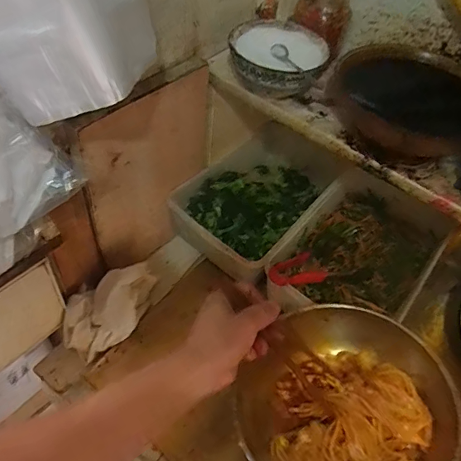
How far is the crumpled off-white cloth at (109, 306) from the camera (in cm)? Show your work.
Edges: (63, 344), (157, 279)
Physical size ≈ 17.6 cm
Apparent size = √((157 - 63)² + (344 - 279)²) = 114 px
Focal length ≈ 450 px
Depth = focal length · physical size / apparent size = 450 · 17.6 / 114 = 69.5 cm
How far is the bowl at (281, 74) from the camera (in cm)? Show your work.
Edges: (230, 58), (329, 58)
Physical size ≈ 14.4 cm
Apparent size = 329 - 230 = 99 px
Depth = focal length · physical size / apparent size = 450 · 14.4 / 99 = 65.5 cm
